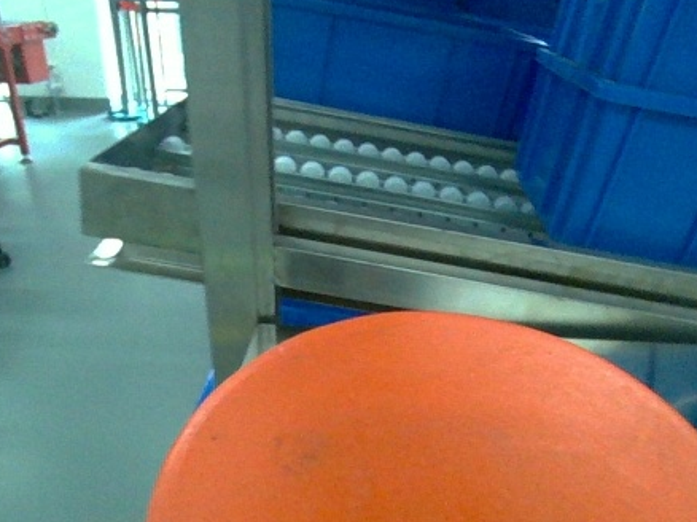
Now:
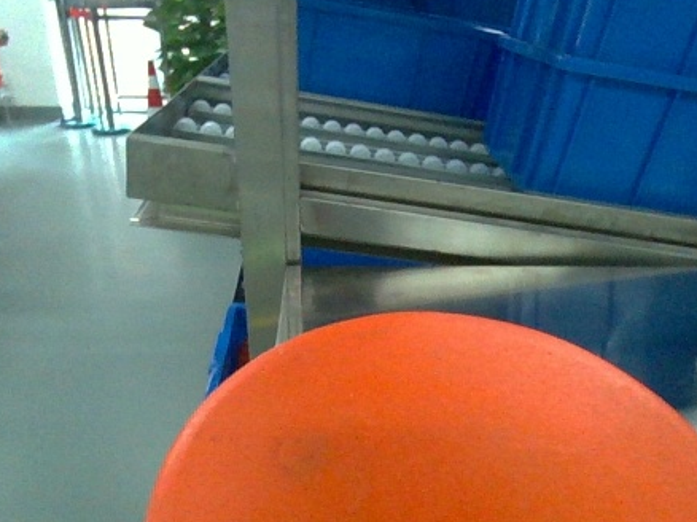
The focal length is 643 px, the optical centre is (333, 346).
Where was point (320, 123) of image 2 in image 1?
[331, 141]
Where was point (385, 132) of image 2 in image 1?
[404, 154]
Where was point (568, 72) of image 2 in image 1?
[610, 102]
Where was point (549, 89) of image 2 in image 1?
[586, 121]
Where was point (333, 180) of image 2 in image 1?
[319, 223]
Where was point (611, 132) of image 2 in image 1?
[661, 175]
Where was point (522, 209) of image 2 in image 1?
[545, 265]
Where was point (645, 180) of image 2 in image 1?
out of view
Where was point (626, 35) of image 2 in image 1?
[685, 59]
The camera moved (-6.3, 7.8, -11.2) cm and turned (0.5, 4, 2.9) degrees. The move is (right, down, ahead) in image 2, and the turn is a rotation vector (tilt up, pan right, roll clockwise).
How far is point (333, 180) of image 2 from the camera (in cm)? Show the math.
Same point in image 1: (319, 223)
Lens distortion: small
Corrected for the turn = (319, 223) rotated by (-0.5, -4, -2.9) degrees = (268, 230)
Shift in x = 268 - 333 = -65 px
Pixels from centre = 268 - 333 = -65 px
Depth = (focal length · move right - pixels from centre · move ahead) / shift = (643 · (-6.3) - (-65) · (-11.2)) / (-65) = (-4050.9 - 728) / (-65) = -4778.9 / (-65) = 73.5 cm
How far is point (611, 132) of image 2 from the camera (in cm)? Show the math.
Same point in image 1: (661, 175)
Lens distortion: small
Corrected for the turn = (661, 175) rotated by (-0.5, -4, -2.9) degrees = (597, 172)
Shift in y = 172 - 132 = 40 px
Pixels from centre = 172 - 346 = -174 px
Depth = (focal length · move down - pixels from centre · move ahead) / shift = (643 · 7.8 - (-174) · (-11.2)) / 40 = (5015.4 - 1948.8) / 40 = 3066.6 / 40 = 76.7 cm
